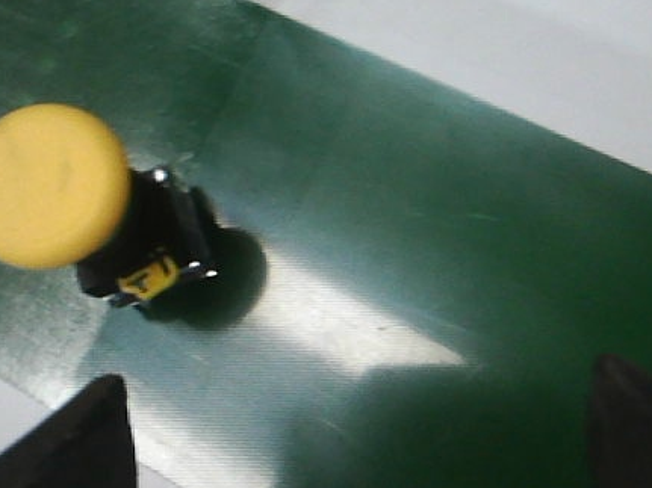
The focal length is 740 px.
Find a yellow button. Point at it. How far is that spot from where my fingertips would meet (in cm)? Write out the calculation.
Where the fingertips would meet: at (371, 425), depth ~ 11.7 cm
Yellow button: at (46, 179), depth ~ 15.2 cm
Ahead = object depth - fingertip depth = 15.2 - 11.7 = 3.5 cm
Right of the fingertips ~ -6.5 cm
Down from the fingertips ~ -4.1 cm
Straight-line distance = sqrt(ahead**2 + right**2 + down**2) = sqrt(3.5**2 + (-6.5)**2 + (-4.1)**2) = 8.4 cm
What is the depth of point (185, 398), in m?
0.221
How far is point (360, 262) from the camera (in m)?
0.225
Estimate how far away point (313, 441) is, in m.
0.215
